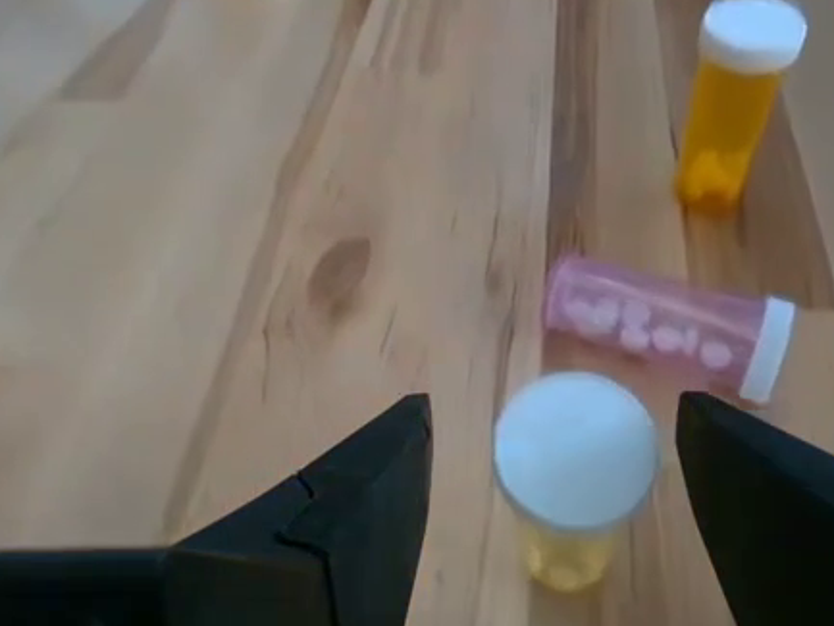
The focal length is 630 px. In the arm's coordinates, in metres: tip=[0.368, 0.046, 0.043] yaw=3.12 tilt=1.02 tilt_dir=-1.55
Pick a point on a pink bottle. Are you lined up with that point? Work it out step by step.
Pink bottle: at (709, 332)
Going straight down, the gripper lands at: (566, 416)
Offset right in the image ~ 0.043 m
Offset up in the image ~ 0.049 m
Image right, in the arm's axes = (cos(yaw), sin(yaw)) = (cos(3.12), sin(3.12)) = (-1.000, 0.022)
Image up, in the arm's axes = (-sin(yaw), cos(yaw)) = (-0.022, -1.000)
Move = offset right * image right + offset up * image up = 0.043 * (-1.000, 0.022) + 0.049 * (-0.022, -1.000) = (-0.044, -0.048) m
New position = tip + move = (0.368, 0.046) + (-0.044, -0.048) = (0.324, -0.002) m
Length of the move = sqrt((-0.044)**2 + (-0.048)**2) = 0.065 m
Lined up (within 0.02 m)? 0.065 >= 0.02, so no
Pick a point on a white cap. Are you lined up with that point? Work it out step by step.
White cap: at (576, 451)
Going straight down, the gripper lands at: (566, 416)
Offset right in the image ~ 0.001 m
Offset up in the image ~ -0.009 m
Image right, in the arm's axes = (cos(yaw), sin(yaw)) = (cos(3.12), sin(3.12)) = (-1.000, 0.022)
Image up, in the arm's axes = (-sin(yaw), cos(yaw)) = (-0.022, -1.000)
Move = offset right * image right + offset up * image up = 0.001 * (-1.000, 0.022) + (-0.009) * (-0.022, -1.000) = (-0.001, 0.009) m
New position = tip + move = (0.368, 0.046) + (-0.001, 0.009) = (0.367, 0.055) m
Length of the move = sqrt((-0.001)**2 + 0.009**2) = 0.009 m
Lined up (within 0.02 m)? 0.009 < 0.02, so yes
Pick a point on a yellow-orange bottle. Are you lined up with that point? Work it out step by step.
Yellow-orange bottle: at (752, 39)
Going straight down, the gripper lands at: (566, 416)
Offset right in the image ~ 0.052 m
Offset up in the image ~ 0.098 m
Image right, in the arm's axes = (cos(yaw), sin(yaw)) = (cos(3.12), sin(3.12)) = (-1.000, 0.022)
Image up, in the arm's axes = (-sin(yaw), cos(yaw)) = (-0.022, -1.000)
Move = offset right * image right + offset up * image up = 0.052 * (-1.000, 0.022) + 0.098 * (-0.022, -1.000) = (-0.054, -0.097) m
New position = tip + move = (0.368, 0.046) + (-0.054, -0.097) = (0.314, -0.051) m
Length of the move = sqrt((-0.054)**2 + (-0.097)**2) = 0.111 m
Lined up (within 0.02 m)? 0.111 >= 0.02, so no
